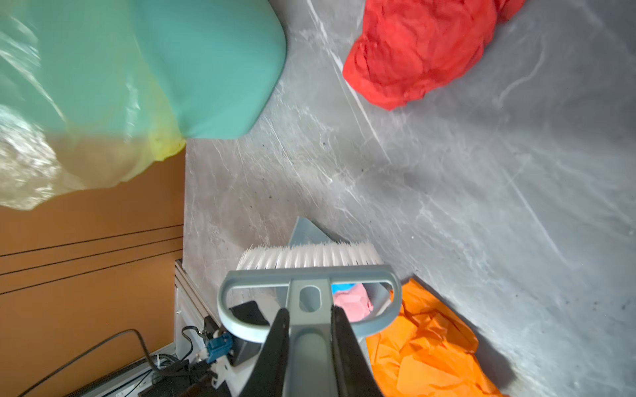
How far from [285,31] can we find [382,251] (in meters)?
0.277

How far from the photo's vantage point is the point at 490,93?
0.156 metres

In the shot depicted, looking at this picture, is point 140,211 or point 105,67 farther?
point 140,211

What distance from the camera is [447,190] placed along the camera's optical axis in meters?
0.177

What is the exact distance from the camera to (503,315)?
0.160 meters

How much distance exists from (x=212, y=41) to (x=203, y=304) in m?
0.521

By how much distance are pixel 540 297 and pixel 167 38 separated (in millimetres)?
333

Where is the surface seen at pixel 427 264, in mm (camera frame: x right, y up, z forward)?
(100, -58, 191)

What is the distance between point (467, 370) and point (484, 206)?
0.370ft

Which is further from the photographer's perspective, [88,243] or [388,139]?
[88,243]

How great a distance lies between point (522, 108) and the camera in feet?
0.480

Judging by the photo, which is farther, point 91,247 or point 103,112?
point 91,247

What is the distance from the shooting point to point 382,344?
0.216m

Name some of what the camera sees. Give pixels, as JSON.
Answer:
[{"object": "brush", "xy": [310, 257]}]

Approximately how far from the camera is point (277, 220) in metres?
0.323

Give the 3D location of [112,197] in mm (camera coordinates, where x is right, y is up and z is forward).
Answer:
(-441, -10, 495)

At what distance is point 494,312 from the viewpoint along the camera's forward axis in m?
0.163

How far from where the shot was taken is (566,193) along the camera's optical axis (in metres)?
0.136
